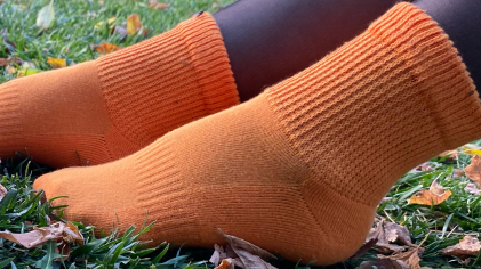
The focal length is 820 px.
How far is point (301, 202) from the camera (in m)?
0.584
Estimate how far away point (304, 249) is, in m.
0.588
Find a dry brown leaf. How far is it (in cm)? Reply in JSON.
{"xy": [43, 235], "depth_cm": 54.3}
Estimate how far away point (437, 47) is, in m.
0.532
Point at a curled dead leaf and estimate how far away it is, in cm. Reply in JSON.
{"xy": [254, 261], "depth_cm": 56.8}
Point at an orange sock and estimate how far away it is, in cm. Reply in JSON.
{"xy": [295, 151], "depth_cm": 56.4}
